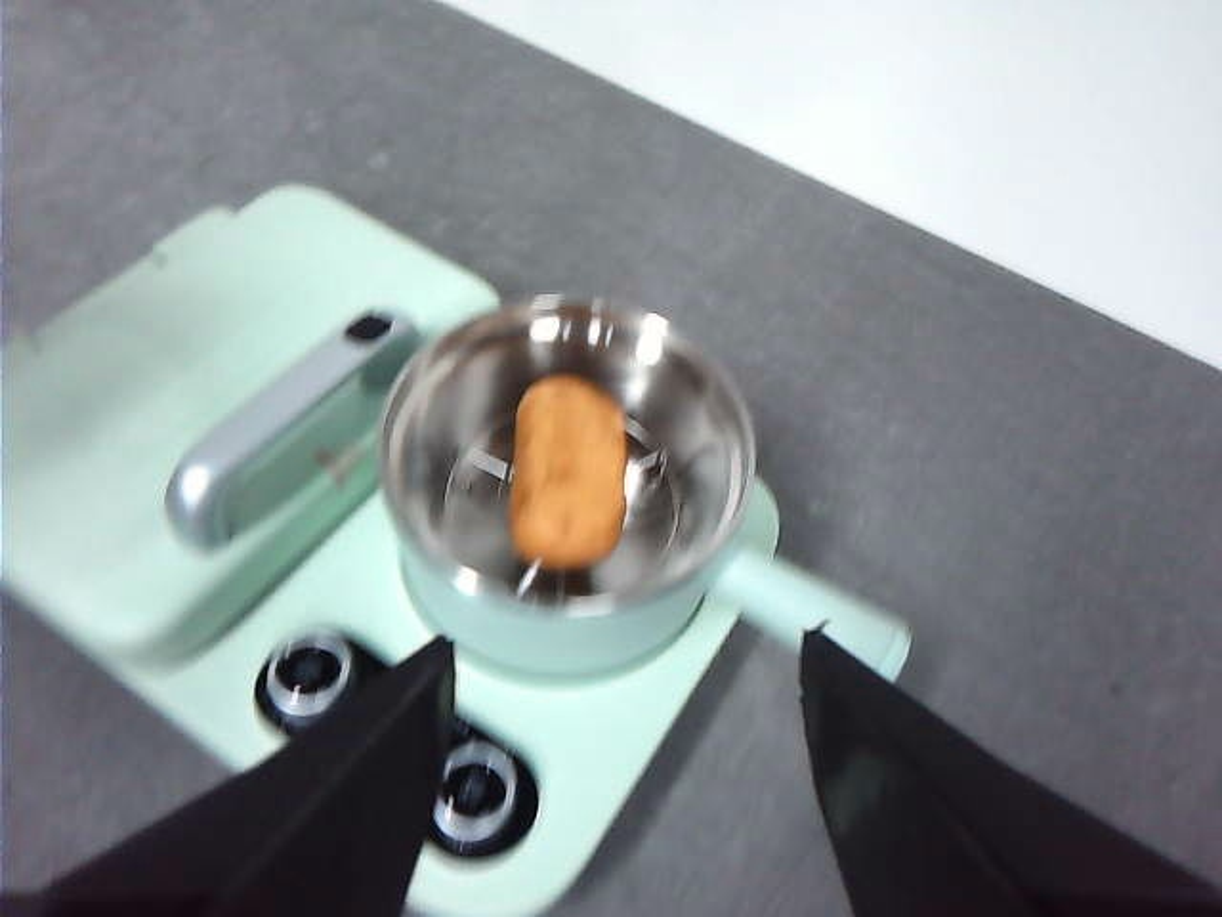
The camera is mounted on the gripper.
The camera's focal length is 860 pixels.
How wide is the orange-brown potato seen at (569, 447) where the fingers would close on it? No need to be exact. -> Looks like 0.05m.
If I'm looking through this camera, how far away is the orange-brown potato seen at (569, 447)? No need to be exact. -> Roughly 0.36m.
